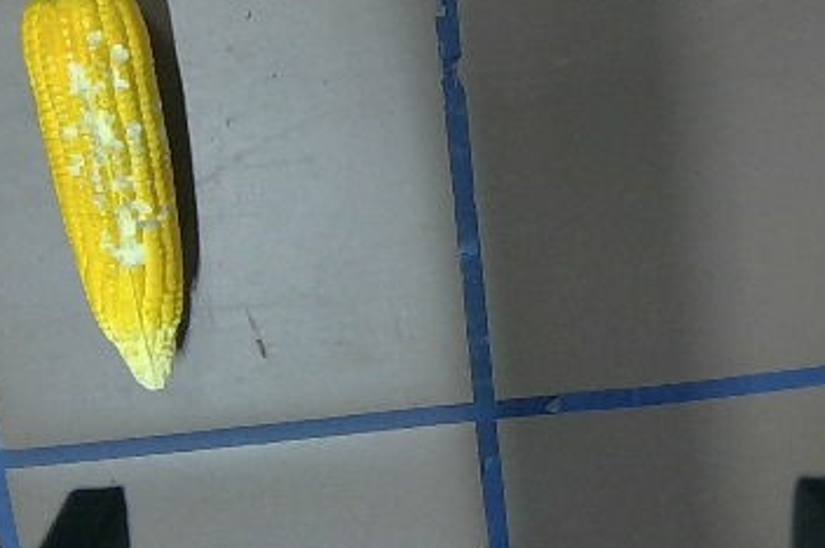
The lateral and vertical move bringing the gripper in line with the corn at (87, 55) is 12.5 centimeters left and 5.2 centimeters up.
Relative to the camera, the corn sits at a depth of 43.1 centimeters.
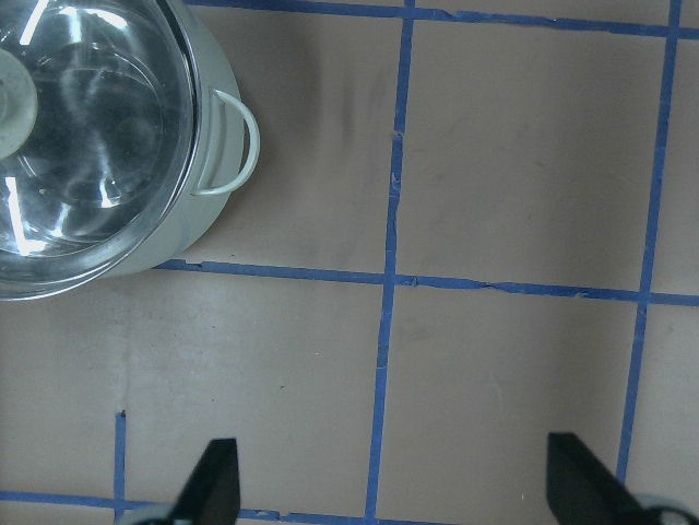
The lateral and vertical move bringing the gripper in line with the lid is 20.0 centimeters left and 15.9 centimeters up.
Relative to the camera, the lid sits at a depth of 37.6 centimeters.
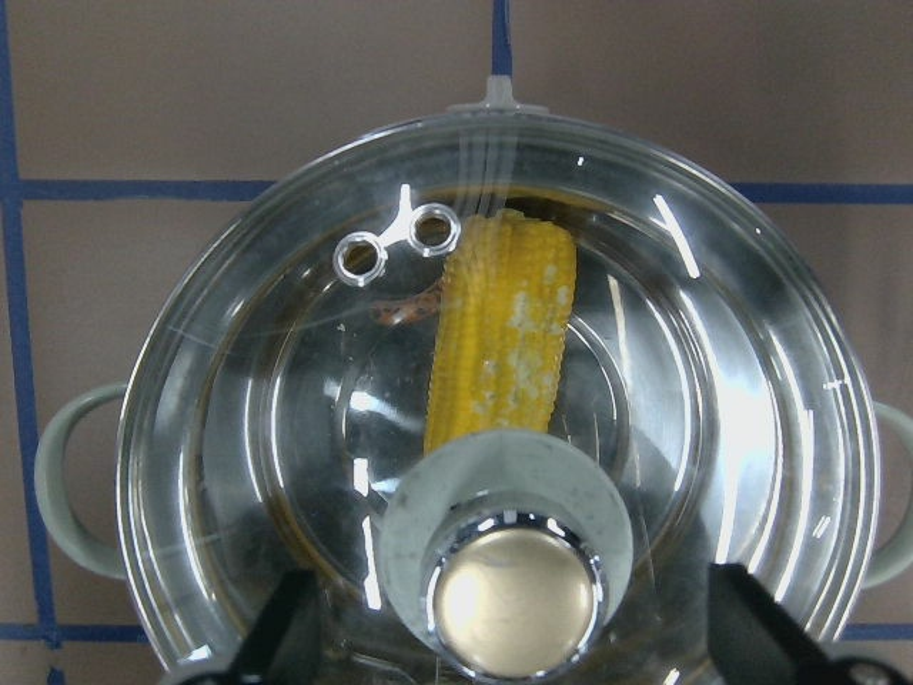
The lateral and vertical move bringing the gripper in line with the lid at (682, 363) is 8.3 centimeters right and 3.5 centimeters up.
Relative to the camera, the lid sits at a depth of 28.5 centimeters.
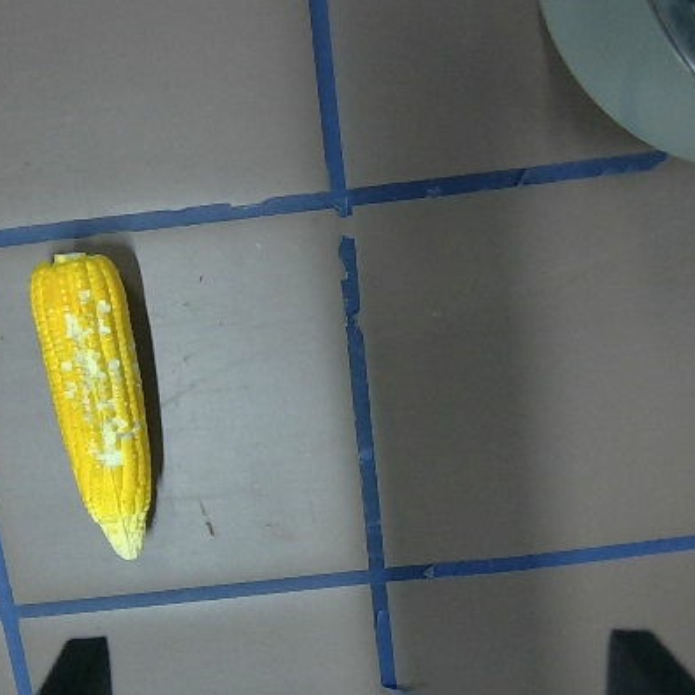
The lateral and vertical move bringing the gripper in line with the corn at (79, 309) is 12.5 centimeters left and 5.4 centimeters up.
Relative to the camera, the corn sits at a depth of 42.9 centimeters.
